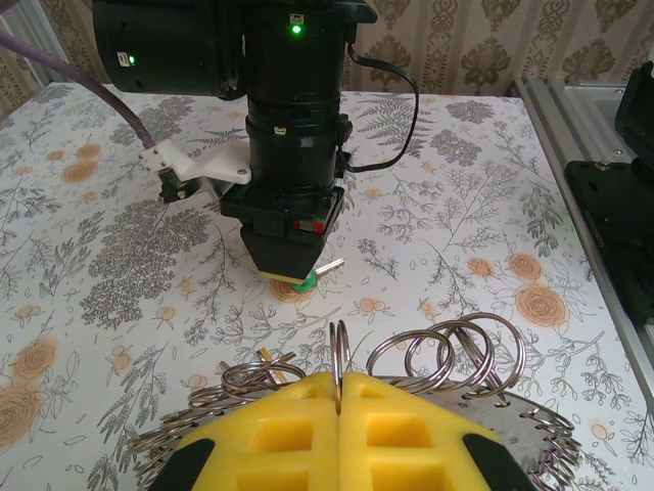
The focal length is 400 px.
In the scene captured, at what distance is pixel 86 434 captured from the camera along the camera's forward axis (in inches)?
10.24

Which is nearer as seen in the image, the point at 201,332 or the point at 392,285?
the point at 201,332

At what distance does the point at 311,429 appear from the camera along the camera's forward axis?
2.74 inches

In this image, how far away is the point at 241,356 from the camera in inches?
11.63

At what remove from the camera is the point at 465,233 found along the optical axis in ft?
1.227

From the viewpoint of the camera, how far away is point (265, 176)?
0.251 meters

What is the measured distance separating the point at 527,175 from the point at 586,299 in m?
0.162

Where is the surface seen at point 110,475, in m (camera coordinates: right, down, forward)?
(-0.136, 0.141, 0.243)

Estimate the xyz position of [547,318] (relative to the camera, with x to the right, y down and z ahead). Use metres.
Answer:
(0.170, 0.057, 0.310)

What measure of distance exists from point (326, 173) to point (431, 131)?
28.9 centimetres

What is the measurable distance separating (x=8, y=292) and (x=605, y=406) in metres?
0.474

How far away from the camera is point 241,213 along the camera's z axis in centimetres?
24.5

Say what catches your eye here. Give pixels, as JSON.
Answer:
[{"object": "silvery-grey metal chain keyring", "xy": [447, 339]}]

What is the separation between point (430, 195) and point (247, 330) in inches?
9.03

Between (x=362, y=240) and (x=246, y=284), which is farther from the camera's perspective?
(x=362, y=240)

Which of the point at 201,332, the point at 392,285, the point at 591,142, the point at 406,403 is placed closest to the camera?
the point at 406,403

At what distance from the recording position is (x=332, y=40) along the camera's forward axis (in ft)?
0.671

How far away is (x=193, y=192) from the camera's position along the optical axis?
280mm
